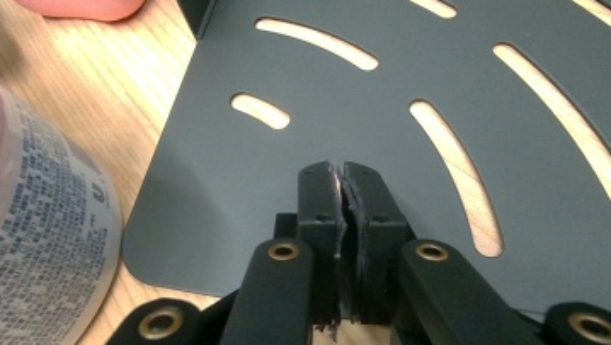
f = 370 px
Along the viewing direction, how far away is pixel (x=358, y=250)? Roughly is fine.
Depth: 8cm.
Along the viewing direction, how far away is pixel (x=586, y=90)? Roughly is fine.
Depth: 13cm.
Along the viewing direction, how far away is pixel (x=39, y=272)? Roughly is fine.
Depth: 9cm.
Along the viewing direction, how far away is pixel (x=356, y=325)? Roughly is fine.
Depth: 10cm.
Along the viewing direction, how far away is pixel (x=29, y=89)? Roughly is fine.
Depth: 16cm.
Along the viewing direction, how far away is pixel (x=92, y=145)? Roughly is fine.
Depth: 14cm.
